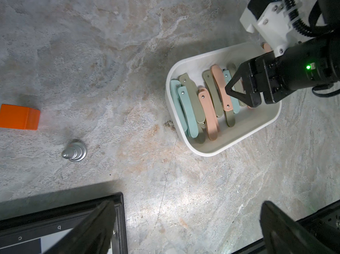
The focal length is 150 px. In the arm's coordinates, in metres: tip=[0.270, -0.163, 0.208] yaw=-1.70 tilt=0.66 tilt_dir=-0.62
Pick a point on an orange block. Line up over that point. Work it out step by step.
Orange block: at (18, 117)
Spot straight below the gripper: (149, 163)
Gap right in the image ~ -0.175 m
Gap up in the image ~ 0.071 m
Image right, in the arm's axes = (cos(yaw), sin(yaw)) = (cos(-1.70), sin(-1.70)) = (-0.129, -0.992)
Image up, in the arm's axes = (-sin(yaw), cos(yaw)) = (0.992, -0.129)
Move = gap right * image right + gap up * image up = -0.175 * (-0.129, -0.992) + 0.071 * (0.992, -0.129) = (0.093, 0.164) m
Target = tip + move = (0.270, -0.163) + (0.093, 0.164) = (0.363, 0.001) m
Distance to move = sqrt(0.093**2 + 0.164**2) = 0.189 m
Lined up before moving (within 0.02 m)? 0.189 >= 0.02, so no
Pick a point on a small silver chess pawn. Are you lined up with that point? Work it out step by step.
Small silver chess pawn: at (74, 150)
Spot straight below the gripper: (149, 163)
Gap right in the image ~ -0.109 m
Gap up in the image ~ 0.027 m
Image right, in the arm's axes = (cos(yaw), sin(yaw)) = (cos(-1.70), sin(-1.70)) = (-0.129, -0.992)
Image up, in the arm's axes = (-sin(yaw), cos(yaw)) = (0.992, -0.129)
Move = gap right * image right + gap up * image up = -0.109 * (-0.129, -0.992) + 0.027 * (0.992, -0.129) = (0.041, 0.105) m
Target = tip + move = (0.270, -0.163) + (0.041, 0.105) = (0.311, -0.058) m
Distance to move = sqrt(0.041**2 + 0.105**2) = 0.113 m
Lined up (within 0.02 m)? 0.113 >= 0.02, so no
